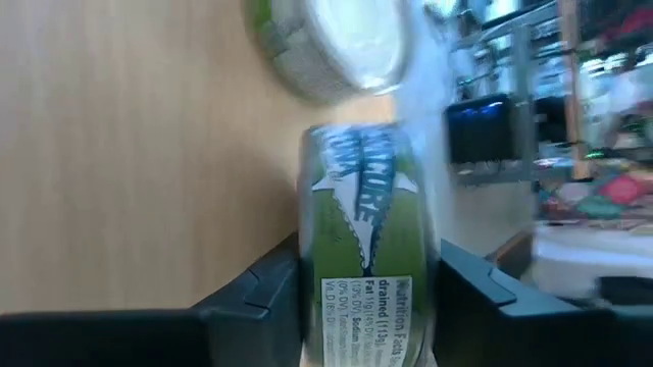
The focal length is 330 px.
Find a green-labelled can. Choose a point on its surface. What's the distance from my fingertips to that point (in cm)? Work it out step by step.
Where the fingertips would meet: pixel (364, 240), depth ≈ 10.9 cm
Green-labelled can: pixel (366, 256), depth ≈ 7.6 cm
Ahead = object depth - fingertip depth = 7.6 - 10.9 = -3.3 cm
Right of the fingertips ≈ -0.3 cm
Down from the fingertips ≈ -0.2 cm
Total distance = sqrt(ahead^2 + right^2 + down^2) = sqrt((-3.3)^2 + (-0.3)^2 + (-0.2)^2) = 3.3 cm
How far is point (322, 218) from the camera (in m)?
0.078
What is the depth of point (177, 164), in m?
0.117
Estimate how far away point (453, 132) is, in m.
2.686
